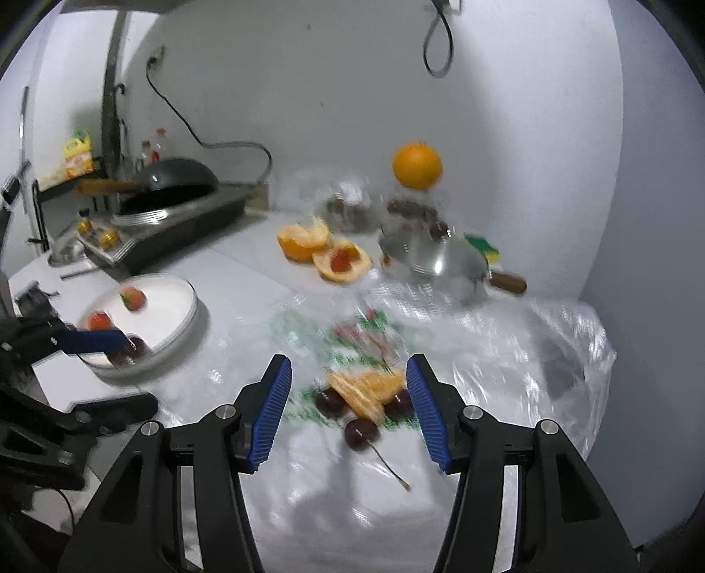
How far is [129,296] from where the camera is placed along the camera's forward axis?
279 millimetres

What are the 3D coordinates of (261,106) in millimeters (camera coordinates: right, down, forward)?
(-242, -500, 596)

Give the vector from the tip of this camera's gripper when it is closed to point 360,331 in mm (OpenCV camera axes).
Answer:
(10, 6, 140)

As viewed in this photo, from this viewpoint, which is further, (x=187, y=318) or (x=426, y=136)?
(x=426, y=136)

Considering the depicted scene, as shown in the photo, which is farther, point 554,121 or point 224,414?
point 554,121

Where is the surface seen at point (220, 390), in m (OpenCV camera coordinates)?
(-0.124, 0.098, 0.229)

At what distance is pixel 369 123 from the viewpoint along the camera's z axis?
1.827 ft

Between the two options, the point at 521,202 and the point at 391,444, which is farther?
the point at 521,202

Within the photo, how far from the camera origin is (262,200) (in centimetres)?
72.6

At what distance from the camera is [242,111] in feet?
2.017

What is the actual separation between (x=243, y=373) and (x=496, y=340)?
0.257 m

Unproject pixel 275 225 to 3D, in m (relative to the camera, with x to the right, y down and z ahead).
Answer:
(-0.178, -0.153, 0.627)

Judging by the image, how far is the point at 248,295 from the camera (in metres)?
0.370

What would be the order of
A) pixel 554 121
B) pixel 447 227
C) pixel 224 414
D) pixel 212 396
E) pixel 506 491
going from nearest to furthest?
pixel 224 414 < pixel 506 491 < pixel 212 396 < pixel 447 227 < pixel 554 121

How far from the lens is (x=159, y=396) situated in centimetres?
20.6

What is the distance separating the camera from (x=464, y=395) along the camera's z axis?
8.94 inches

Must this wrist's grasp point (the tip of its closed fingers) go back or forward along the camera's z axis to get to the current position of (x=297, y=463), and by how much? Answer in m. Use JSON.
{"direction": "forward", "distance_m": 0.049}

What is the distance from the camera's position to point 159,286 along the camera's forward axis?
32.6 centimetres

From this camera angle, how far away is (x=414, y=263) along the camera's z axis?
40.7 centimetres

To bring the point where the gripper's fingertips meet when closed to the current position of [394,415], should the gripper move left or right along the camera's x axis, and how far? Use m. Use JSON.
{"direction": "right", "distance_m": 0.038}

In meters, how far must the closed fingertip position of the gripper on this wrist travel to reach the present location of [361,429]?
0.094

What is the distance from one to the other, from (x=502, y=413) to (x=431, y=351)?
9.5cm

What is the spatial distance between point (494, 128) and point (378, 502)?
685 millimetres

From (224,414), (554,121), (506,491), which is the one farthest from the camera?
(554,121)

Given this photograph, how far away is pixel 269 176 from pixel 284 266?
38.7 centimetres

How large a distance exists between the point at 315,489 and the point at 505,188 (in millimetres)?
664

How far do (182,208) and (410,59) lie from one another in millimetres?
596
